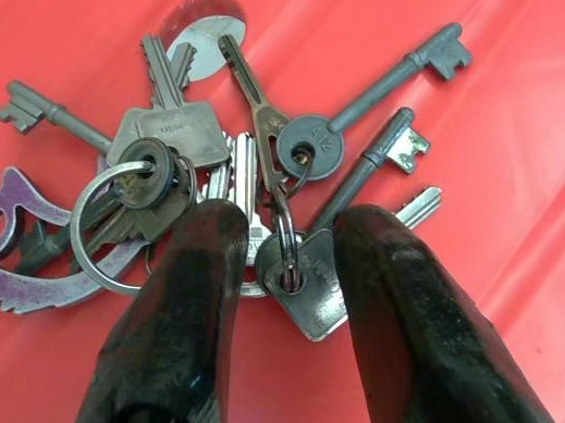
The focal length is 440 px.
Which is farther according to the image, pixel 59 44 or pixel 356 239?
pixel 59 44

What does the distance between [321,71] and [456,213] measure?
0.188 feet

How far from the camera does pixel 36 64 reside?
0.452 ft

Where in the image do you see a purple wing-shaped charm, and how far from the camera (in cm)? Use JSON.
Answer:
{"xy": [44, 291], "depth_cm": 11.1}

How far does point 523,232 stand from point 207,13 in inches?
4.49

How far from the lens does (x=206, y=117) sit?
12.2cm

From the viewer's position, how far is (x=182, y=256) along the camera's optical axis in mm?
72

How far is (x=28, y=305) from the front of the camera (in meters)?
0.11

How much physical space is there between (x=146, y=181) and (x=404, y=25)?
0.09 m

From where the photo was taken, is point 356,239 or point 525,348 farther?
point 525,348

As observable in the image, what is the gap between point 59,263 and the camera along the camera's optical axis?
0.393 feet

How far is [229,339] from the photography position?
69 millimetres

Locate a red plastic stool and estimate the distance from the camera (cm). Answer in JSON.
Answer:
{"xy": [536, 170], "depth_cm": 12.2}

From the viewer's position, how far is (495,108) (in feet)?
0.42

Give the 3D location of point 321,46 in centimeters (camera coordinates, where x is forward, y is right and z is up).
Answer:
(13.4, 1.2, 5.1)

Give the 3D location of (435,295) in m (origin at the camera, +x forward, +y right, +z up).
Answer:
(0.064, 0.022, -0.012)

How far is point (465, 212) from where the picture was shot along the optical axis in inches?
4.76

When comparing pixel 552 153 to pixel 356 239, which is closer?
pixel 356 239

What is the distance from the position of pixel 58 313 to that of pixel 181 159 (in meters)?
0.06
